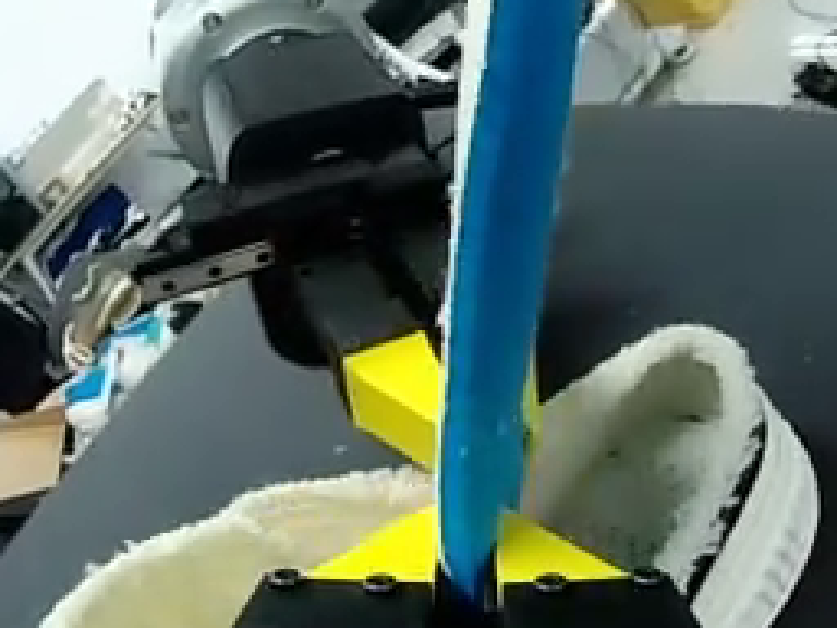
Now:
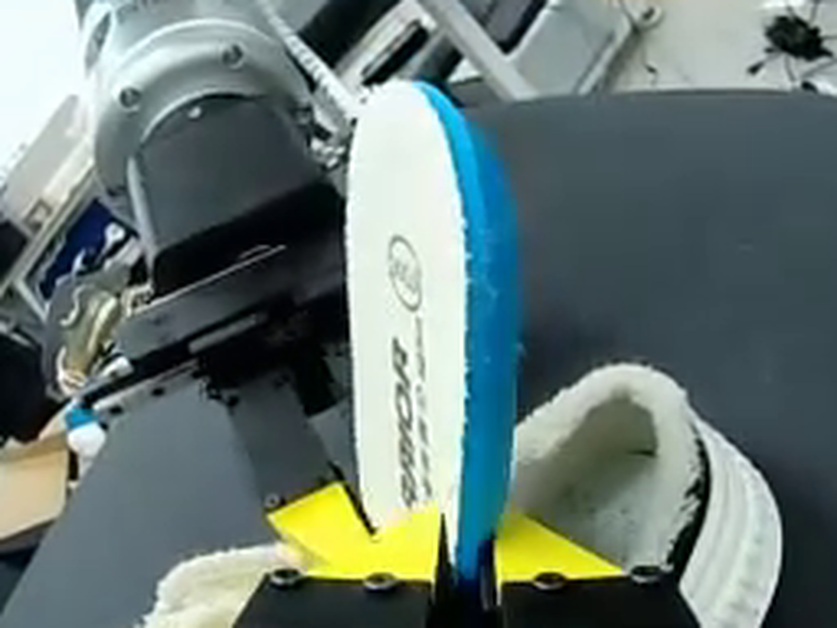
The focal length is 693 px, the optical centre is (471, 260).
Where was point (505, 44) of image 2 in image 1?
hidden
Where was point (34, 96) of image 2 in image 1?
[60, 75]
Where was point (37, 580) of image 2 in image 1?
[29, 538]
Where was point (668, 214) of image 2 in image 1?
[718, 213]
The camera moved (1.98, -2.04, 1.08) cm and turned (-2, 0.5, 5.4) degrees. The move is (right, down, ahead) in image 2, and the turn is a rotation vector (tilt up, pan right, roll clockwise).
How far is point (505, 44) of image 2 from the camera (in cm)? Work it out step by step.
In image 1: hidden, so can't triangulate
Estimated depth ≈ 163.5 cm
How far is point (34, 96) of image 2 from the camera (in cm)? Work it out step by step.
In image 1: (60, 75)
Lens distortion: too large to triangulate
Estimated depth ≈ 374.3 cm
